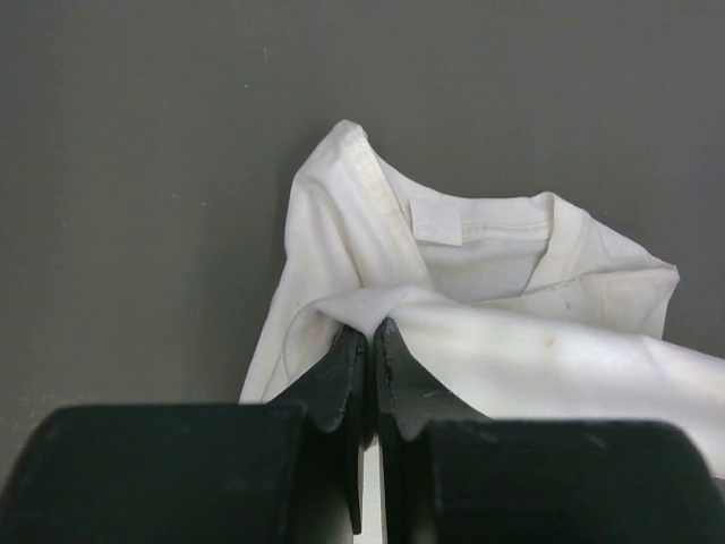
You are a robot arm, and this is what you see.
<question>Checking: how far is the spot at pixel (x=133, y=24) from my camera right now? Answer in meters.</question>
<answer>about 0.235 m</answer>
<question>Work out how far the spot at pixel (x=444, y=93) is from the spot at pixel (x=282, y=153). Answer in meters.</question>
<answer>about 0.111 m</answer>
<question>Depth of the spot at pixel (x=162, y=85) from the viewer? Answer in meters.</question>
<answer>about 0.235 m</answer>
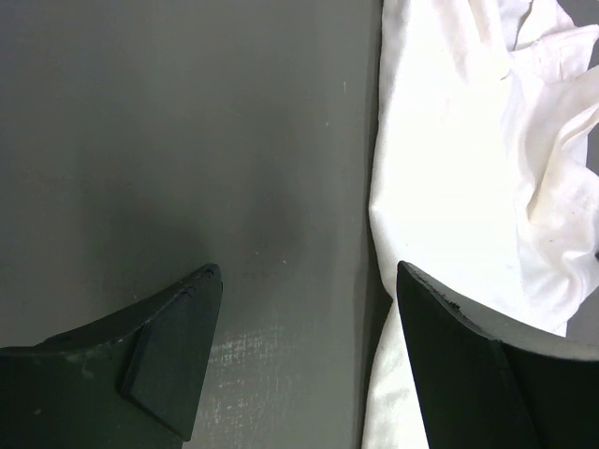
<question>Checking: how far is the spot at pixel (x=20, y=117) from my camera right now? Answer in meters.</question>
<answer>about 0.115 m</answer>
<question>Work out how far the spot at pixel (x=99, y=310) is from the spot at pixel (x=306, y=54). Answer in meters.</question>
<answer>about 0.141 m</answer>
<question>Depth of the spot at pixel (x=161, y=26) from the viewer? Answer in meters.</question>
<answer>about 0.137 m</answer>
